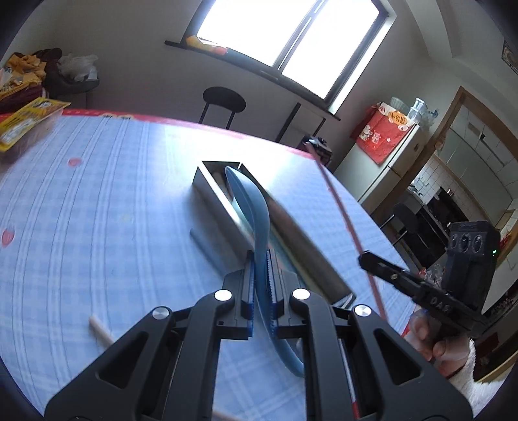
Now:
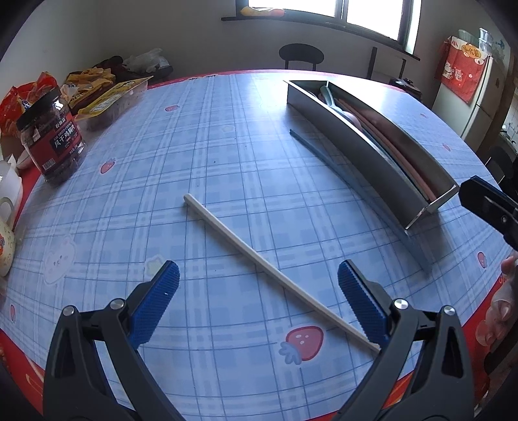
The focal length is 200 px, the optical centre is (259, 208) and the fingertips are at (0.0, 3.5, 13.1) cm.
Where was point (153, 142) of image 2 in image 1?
[51, 218]
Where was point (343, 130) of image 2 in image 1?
[239, 239]
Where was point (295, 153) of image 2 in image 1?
[194, 266]
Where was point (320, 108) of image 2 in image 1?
[223, 210]
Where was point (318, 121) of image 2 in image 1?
[220, 220]
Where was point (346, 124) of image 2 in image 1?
[243, 234]
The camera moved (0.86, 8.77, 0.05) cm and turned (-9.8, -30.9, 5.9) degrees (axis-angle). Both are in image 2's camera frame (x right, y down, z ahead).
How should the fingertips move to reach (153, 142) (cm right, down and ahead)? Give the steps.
In image 1: (51, 218)
Lens distortion: too large to triangulate
Depth ≈ 23.4 cm
Right of the camera ≈ -14.3 cm
Down from the camera ≈ -8.9 cm
From the fingertips = (right, down, depth) - fingertips = (-14.3, -8.9, 23.4) - (0.0, 3.5, 13.1) = (-14.3, -12.4, 10.3) cm
Would closing now pinch that exact spot? no
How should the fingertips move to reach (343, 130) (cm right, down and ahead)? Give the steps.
In image 1: (239, 239)
Lens distortion: too large to triangulate
Depth ≈ 19.8 cm
Right of the camera ≈ 9.5 cm
Down from the camera ≈ -8.8 cm
From the fingertips = (right, down, depth) - fingertips = (9.5, -8.8, 19.8) - (0.0, 3.5, 13.1) = (9.5, -12.3, 6.7) cm
Would closing now pinch that exact spot? no
